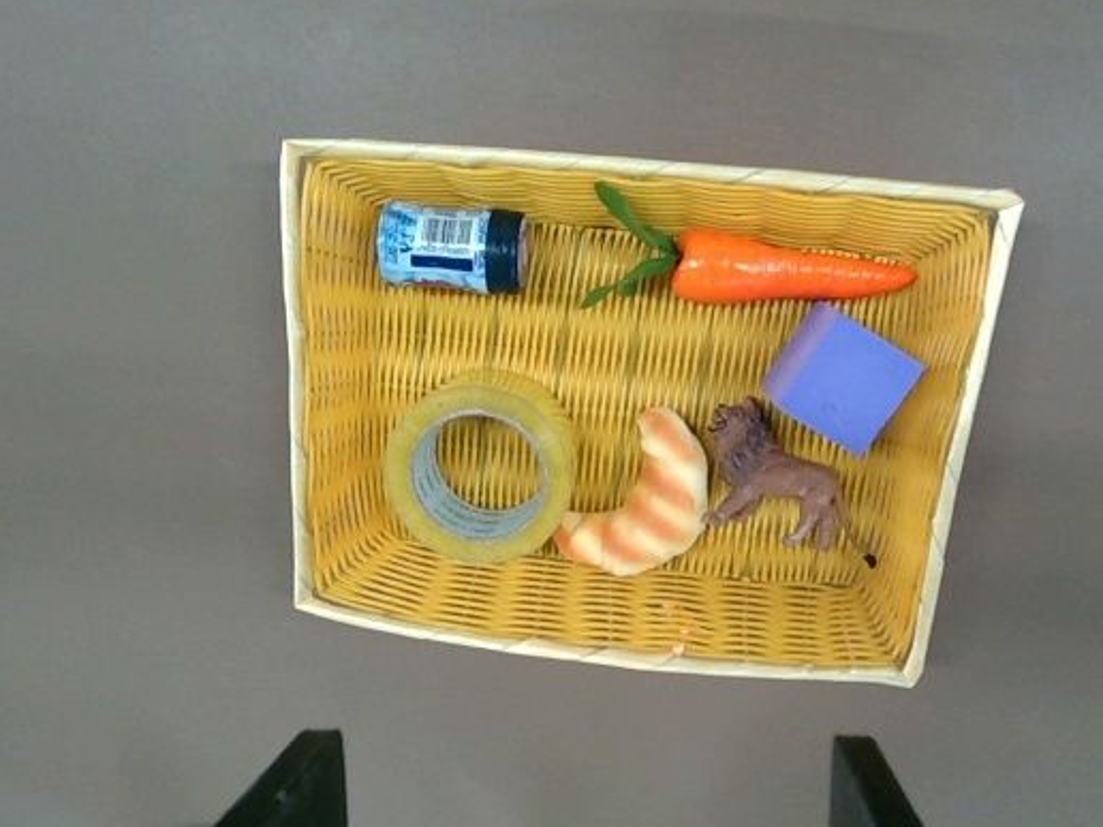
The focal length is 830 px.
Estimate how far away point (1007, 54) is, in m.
0.466
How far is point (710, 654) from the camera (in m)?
0.507
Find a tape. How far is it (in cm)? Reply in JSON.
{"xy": [462, 531], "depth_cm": 50.8}
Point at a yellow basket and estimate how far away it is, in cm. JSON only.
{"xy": [747, 605], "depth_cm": 53.7}
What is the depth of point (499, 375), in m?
0.518
